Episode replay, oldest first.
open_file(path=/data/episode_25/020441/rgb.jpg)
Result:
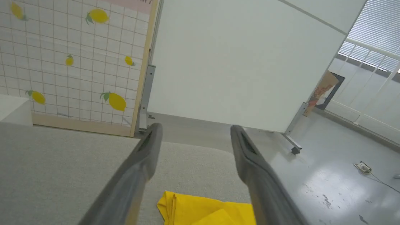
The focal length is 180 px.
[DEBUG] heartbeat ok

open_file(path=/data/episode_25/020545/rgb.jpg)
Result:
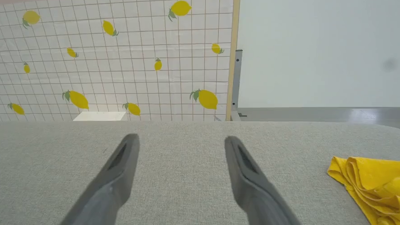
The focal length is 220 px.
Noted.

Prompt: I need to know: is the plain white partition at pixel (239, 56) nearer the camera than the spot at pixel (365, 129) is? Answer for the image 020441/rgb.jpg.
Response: Yes

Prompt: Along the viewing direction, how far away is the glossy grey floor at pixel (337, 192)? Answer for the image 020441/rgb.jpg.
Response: It's about 1.11 m away.

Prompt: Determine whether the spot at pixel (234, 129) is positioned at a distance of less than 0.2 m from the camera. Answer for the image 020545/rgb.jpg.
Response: No

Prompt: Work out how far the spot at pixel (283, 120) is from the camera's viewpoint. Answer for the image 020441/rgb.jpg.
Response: Maybe 1.43 m.

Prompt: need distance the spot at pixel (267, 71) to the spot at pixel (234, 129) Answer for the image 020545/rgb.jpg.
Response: Straight line: 0.75 m.

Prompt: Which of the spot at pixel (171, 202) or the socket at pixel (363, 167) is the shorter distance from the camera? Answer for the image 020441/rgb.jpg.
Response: That's the spot at pixel (171, 202).

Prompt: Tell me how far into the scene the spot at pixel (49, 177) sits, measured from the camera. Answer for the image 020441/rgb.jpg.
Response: The spot at pixel (49, 177) sits about 0.26 m away.

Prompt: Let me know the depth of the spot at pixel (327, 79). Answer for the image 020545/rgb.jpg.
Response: Its depth is about 1.13 m.

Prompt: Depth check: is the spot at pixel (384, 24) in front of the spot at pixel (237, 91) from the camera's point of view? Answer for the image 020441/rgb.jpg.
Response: No

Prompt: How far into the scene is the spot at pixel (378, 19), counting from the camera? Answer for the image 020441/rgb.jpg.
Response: 2.31 m or so.

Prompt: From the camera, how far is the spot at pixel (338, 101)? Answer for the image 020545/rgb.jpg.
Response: Maybe 1.19 m.

